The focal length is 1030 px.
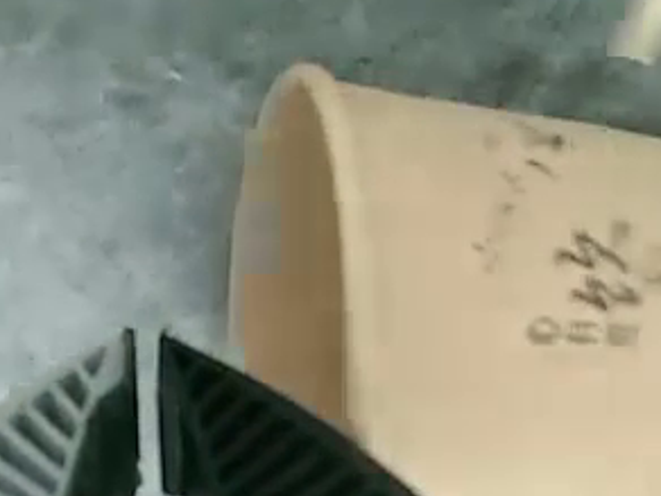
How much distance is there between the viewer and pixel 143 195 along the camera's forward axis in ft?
0.535

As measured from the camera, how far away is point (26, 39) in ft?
0.482

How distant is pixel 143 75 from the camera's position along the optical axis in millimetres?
153

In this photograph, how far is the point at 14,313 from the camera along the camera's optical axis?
6.78 inches

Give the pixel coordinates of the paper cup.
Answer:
(610, 338)

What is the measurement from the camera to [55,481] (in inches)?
3.80

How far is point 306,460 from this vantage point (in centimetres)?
10.2

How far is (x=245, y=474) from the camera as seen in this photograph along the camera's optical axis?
102 millimetres

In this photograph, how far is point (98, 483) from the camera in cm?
10.6

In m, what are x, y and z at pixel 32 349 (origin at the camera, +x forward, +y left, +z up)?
(0.177, 0.052, -0.018)
